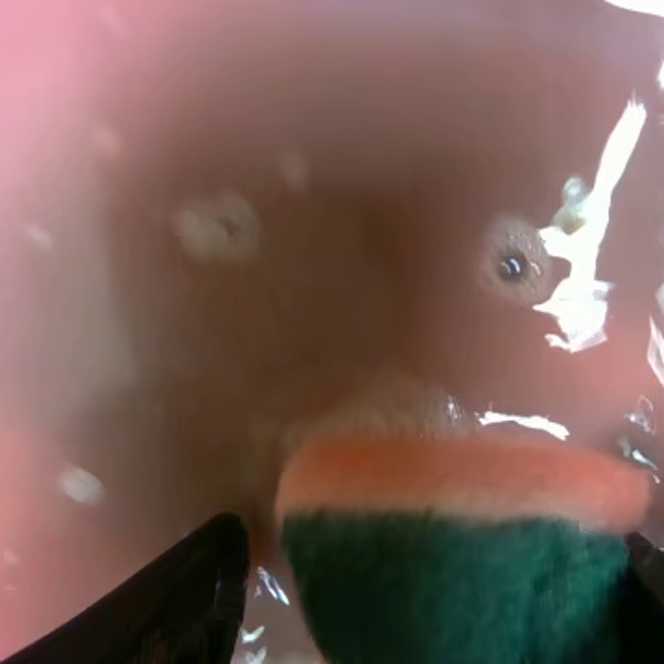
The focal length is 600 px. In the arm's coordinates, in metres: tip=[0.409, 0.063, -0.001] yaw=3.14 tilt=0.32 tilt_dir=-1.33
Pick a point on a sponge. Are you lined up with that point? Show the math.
Sponge: pixel (463, 484)
Spot straight below the gripper: (412, 546)
Offset right in the image ≈ 0.008 m
Offset up in the image ≈ 0.018 m
Image right, in the arm's axes = (cos(yaw), sin(yaw)) = (cos(3.14), sin(3.14)) = (-1.000, 0.002)
Image up, in the arm's axes = (-sin(yaw), cos(yaw)) = (-0.002, -1.000)
Move = offset right × image right + offset up × image up = 0.008 × (-1.000, 0.002) + 0.018 × (-0.002, -1.000) = (-0.008, -0.018) m
Goal = tip + move = (0.409, 0.063) + (-0.008, -0.018) = (0.401, 0.045) m
Distance to move = √((-0.008)² + (-0.018)²) = 0.01970 m
Lined up (within 0.02 m)? 0.01970 < 0.02, so yes
